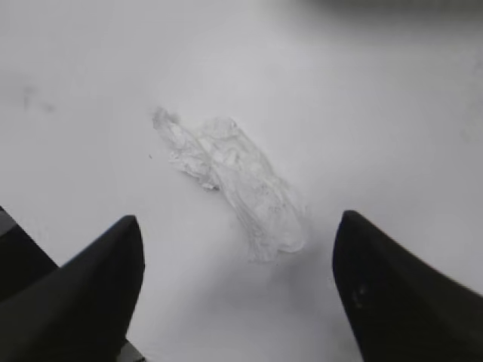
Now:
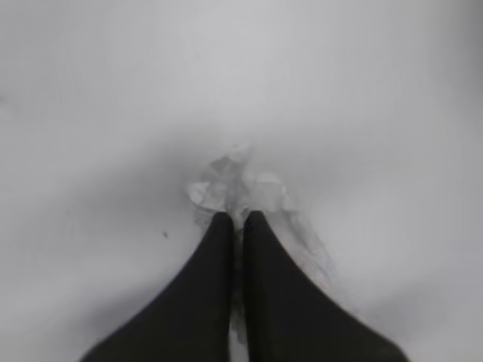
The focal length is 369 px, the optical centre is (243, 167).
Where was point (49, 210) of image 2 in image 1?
[87, 159]
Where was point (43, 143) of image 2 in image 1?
[75, 120]
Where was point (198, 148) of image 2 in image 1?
[159, 96]
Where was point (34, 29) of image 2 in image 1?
[57, 58]
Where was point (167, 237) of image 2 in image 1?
[156, 155]
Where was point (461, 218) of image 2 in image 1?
[327, 90]
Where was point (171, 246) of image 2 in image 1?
[160, 160]
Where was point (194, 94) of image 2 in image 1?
[148, 66]
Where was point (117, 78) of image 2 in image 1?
[105, 71]
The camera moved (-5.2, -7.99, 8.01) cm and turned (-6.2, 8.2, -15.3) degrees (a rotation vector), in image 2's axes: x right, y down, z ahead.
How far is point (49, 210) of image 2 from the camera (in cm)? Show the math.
Same point in image 1: (87, 159)
Lens distortion: small
Without the rotation = (87, 159) rotated by (6.2, -8.2, 15.3) degrees = (32, 65)
Parallax in y = 65 − 210 = -145 px
Pixels from centre = 65 − 167 = -102 px
Depth = (focal length × move down − pixels from centre × move ahead) / parallax = (369 × (-7.99) − (-102) × 8.01) / (-145) = (-2948.31 − (-817.02)) / (-145) = -2131.29 / (-145) = 14.7 cm
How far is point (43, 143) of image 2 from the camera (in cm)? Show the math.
Same point in image 1: (75, 120)
Lens distortion: small
Without the rotation = (75, 120) rotated by (6.2, -8.2, 15.3) degrees = (28, 18)
Parallax in y = 18 − 143 = -125 px
Pixels from centre = 18 − 167 = -149 px
Depth = (focal length × move down − pixels from centre × move ahead) / parallax = (369 × (-7.99) − (-149) × 8.01) / (-125) = (-2948.31 − (-1193.49)) / (-125) = -1754.82 / (-125) = 14.0 cm
